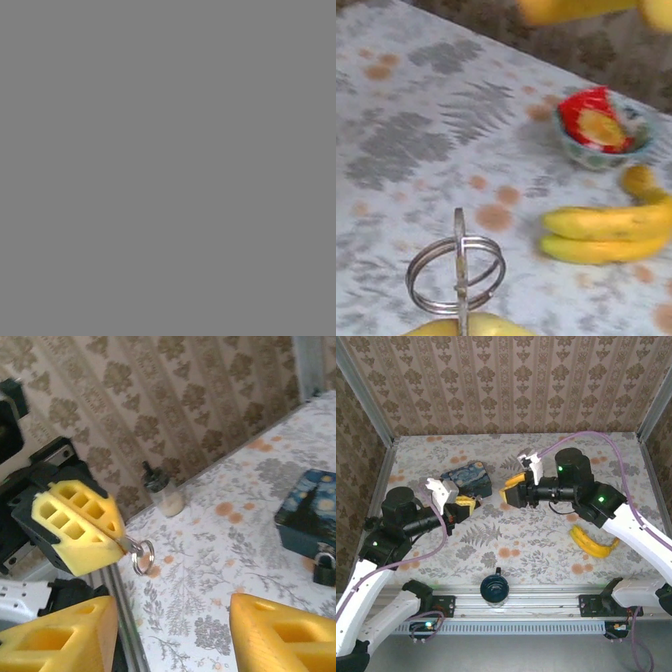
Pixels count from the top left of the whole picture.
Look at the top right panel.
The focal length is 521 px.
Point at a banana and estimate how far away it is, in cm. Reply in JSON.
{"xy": [611, 229], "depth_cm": 49.8}
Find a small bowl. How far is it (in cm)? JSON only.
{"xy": [600, 157], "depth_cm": 60.8}
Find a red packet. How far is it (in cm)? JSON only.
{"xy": [596, 119], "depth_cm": 64.6}
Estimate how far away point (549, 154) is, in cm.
65.9
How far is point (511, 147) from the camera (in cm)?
66.0
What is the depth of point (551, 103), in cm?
74.6
